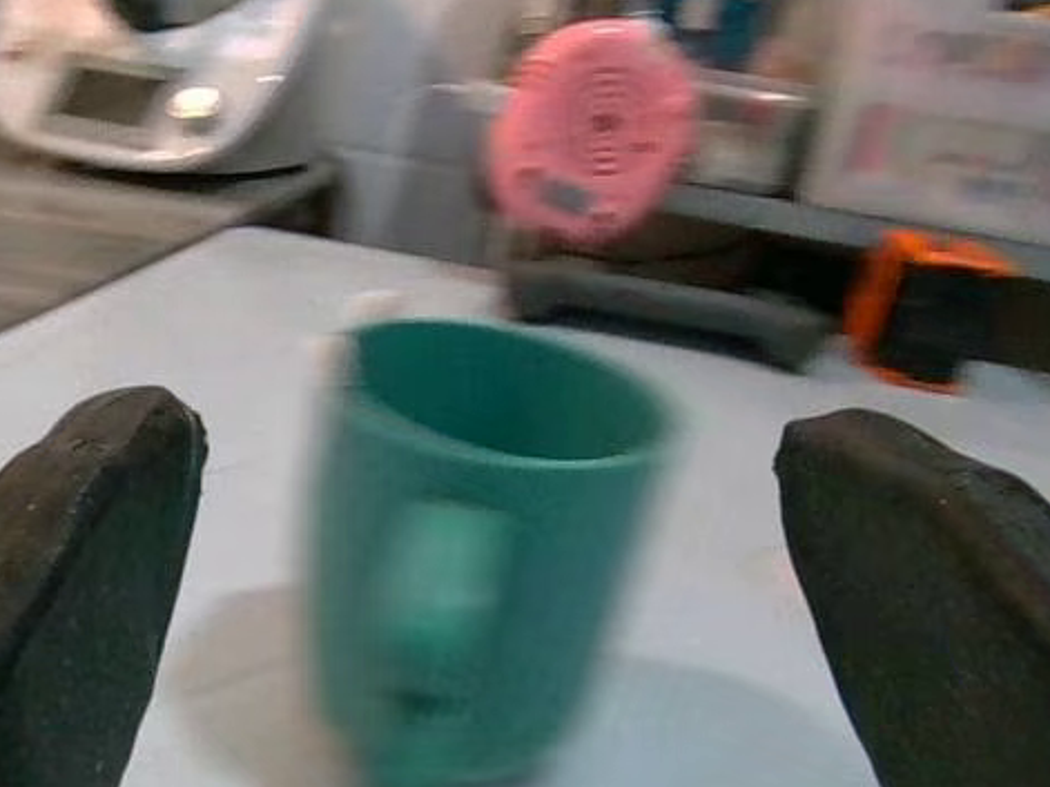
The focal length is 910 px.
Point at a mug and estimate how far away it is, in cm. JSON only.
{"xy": [491, 458], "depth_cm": 16.6}
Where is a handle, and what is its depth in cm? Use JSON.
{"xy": [451, 549], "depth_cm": 16.2}
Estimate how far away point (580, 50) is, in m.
0.588
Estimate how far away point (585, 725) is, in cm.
24.2
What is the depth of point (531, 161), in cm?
60.2
